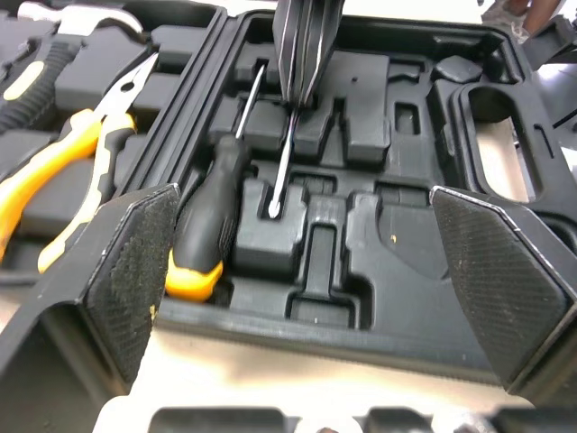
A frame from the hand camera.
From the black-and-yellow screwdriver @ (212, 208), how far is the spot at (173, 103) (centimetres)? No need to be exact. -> 8 centimetres
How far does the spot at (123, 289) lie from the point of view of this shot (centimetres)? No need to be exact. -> 7 centimetres
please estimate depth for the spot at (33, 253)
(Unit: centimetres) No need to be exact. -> 15 centimetres
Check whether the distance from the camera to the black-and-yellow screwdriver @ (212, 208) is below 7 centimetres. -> no
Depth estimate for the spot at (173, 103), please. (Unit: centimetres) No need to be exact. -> 19 centimetres
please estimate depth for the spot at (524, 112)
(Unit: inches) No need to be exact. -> 7 inches
